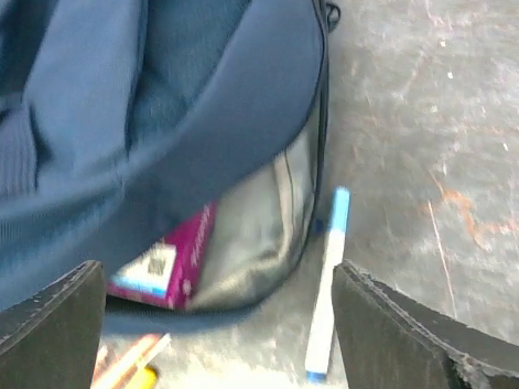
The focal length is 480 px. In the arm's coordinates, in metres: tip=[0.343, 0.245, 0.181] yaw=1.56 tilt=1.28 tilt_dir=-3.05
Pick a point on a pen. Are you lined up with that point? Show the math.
Pen: pixel (321, 324)
Going straight down, the gripper lands at: (311, 336)
Offset right in the picture ≈ 0.007 m
Offset up in the picture ≈ 0.007 m
Picture right, in the arm's axes = (cos(yaw), sin(yaw)) = (cos(1.56), sin(1.56)) = (0.011, 1.000)
Picture up, in the arm's axes = (-sin(yaw), cos(yaw)) = (-1.000, 0.011)
Move = offset right × picture right + offset up × picture up = 0.007 × (0.011, 1.000) + 0.007 × (-1.000, 0.011) = (-0.007, 0.007) m
Goal = tip + move = (0.343, 0.245) + (-0.007, 0.007) = (0.336, 0.252) m
Length of the move = √((-0.007)² + 0.007²) = 0.010 m
Lined up (within 0.02 m)? 0.010 < 0.02, so yes
